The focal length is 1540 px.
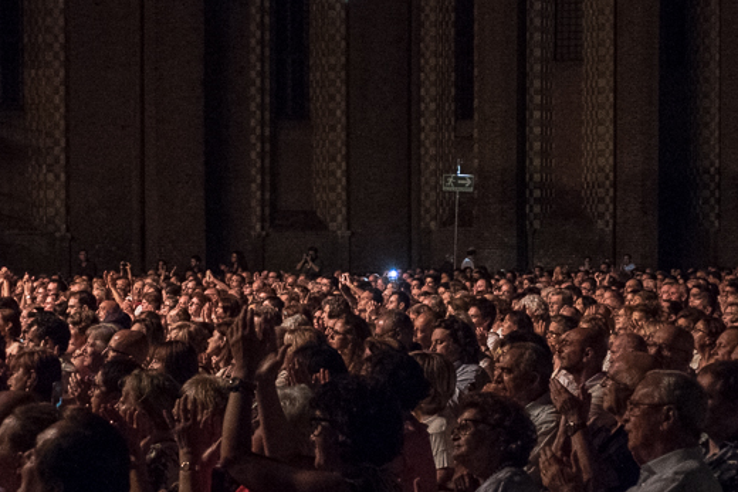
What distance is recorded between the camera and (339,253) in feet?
109

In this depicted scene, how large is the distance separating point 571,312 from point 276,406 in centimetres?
768

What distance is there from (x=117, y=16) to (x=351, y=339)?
875 inches

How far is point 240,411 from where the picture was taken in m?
4.78

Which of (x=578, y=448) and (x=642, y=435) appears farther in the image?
(x=578, y=448)

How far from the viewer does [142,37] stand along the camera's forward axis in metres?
30.8

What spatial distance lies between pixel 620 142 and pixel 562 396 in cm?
2730

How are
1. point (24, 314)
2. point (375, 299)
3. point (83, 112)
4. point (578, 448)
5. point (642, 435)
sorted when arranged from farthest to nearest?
point (83, 112)
point (375, 299)
point (24, 314)
point (578, 448)
point (642, 435)

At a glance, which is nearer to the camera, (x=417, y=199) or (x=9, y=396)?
(x=9, y=396)

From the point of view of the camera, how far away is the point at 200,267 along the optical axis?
29587mm

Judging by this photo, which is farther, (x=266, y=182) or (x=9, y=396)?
(x=266, y=182)

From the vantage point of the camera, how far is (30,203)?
97.3 feet

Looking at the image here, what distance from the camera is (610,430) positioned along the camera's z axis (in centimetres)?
653

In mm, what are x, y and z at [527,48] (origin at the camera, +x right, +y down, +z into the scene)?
(3461, -4316, 33967)

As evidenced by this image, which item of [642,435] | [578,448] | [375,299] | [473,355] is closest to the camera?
[642,435]

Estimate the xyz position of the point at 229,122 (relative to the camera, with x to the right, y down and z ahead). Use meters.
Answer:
(-2.92, -2.58, 32.25)

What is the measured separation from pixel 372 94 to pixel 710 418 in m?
28.1

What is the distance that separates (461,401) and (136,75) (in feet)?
85.4

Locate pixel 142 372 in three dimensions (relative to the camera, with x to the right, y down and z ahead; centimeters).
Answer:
(-101, 57, 688)

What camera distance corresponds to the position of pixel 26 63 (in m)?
29.7

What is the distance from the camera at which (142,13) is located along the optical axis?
3073 cm

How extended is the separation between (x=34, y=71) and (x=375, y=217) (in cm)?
824

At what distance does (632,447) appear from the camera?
5.02 m
